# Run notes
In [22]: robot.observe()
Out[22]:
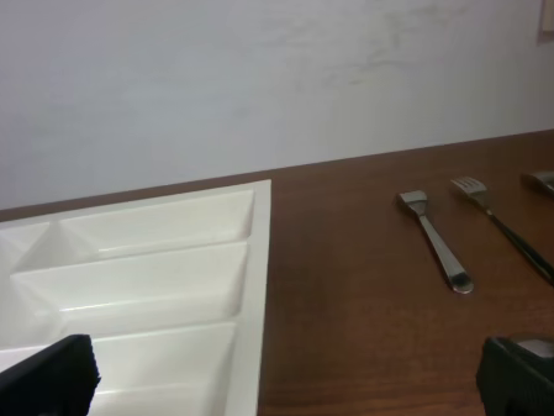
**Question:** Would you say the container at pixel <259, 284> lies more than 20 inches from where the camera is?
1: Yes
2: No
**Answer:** 2

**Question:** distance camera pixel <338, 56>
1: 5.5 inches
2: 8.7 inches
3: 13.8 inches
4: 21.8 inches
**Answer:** 4

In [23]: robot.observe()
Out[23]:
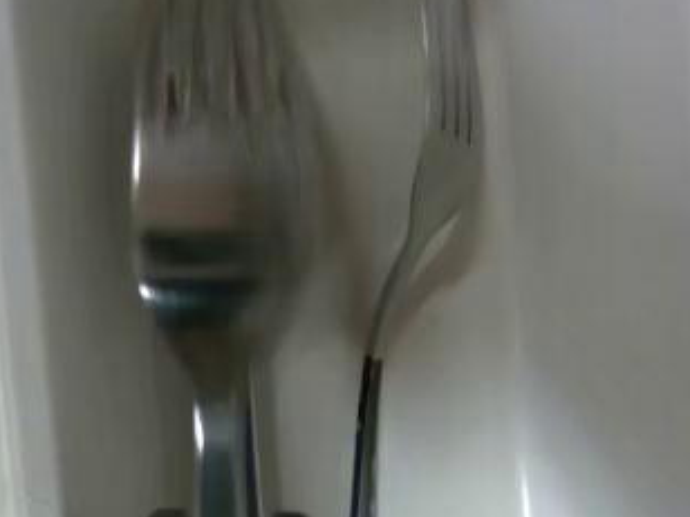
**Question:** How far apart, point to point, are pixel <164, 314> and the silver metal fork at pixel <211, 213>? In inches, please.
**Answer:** 0.8 inches

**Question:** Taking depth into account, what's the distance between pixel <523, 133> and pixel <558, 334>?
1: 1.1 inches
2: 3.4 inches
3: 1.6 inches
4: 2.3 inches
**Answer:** 3

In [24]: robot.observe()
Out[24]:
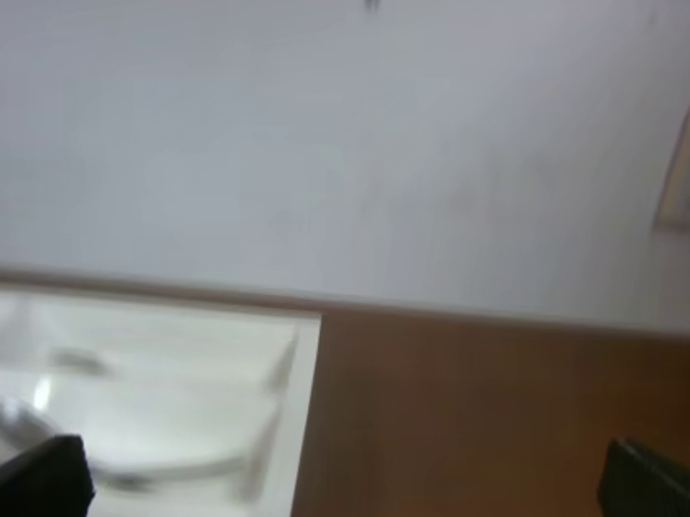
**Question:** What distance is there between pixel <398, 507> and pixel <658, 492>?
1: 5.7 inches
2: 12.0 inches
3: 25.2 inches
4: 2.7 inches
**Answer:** 2

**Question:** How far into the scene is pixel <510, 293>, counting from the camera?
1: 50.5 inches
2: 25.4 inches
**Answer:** 2

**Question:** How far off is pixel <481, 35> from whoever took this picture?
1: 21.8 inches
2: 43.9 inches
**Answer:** 1

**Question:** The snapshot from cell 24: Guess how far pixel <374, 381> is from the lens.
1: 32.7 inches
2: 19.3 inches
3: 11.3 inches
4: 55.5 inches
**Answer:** 2

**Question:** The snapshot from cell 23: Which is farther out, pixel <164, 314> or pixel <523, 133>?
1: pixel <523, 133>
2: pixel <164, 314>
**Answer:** 1

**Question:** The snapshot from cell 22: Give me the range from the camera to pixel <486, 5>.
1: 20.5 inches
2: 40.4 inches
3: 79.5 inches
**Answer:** 1

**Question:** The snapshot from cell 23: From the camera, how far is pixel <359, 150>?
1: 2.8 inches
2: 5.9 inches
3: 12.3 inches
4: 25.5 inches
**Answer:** 2

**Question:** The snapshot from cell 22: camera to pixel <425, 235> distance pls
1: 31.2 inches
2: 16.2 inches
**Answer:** 2

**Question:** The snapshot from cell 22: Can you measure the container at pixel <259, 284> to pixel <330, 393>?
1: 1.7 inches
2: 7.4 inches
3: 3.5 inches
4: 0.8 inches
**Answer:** 3

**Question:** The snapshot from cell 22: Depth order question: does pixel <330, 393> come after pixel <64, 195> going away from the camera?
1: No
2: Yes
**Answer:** 1

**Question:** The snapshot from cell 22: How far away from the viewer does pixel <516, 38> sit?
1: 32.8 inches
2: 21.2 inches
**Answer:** 2

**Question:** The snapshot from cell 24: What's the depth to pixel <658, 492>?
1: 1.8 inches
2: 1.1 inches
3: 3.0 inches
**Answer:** 3

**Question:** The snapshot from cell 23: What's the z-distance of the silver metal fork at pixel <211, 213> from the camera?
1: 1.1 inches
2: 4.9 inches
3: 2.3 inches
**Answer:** 2

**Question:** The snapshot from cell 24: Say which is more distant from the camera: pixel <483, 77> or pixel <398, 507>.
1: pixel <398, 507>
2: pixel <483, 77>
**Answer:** 2

